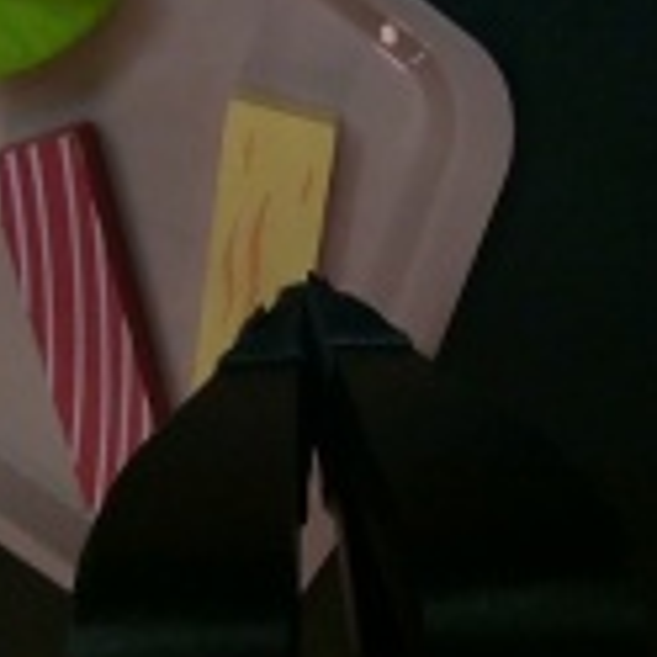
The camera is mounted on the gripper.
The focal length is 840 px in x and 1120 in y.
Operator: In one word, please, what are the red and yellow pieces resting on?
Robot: Tray
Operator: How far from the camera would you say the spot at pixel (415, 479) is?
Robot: 3.5 in.
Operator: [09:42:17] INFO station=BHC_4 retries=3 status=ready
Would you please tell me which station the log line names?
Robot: The log line names station BHC_4.
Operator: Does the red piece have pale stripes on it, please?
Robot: Yes, it does.
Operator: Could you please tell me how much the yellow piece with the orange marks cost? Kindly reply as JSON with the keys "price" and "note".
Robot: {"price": null, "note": "The photo doesn't show what the yellow piece cost."}
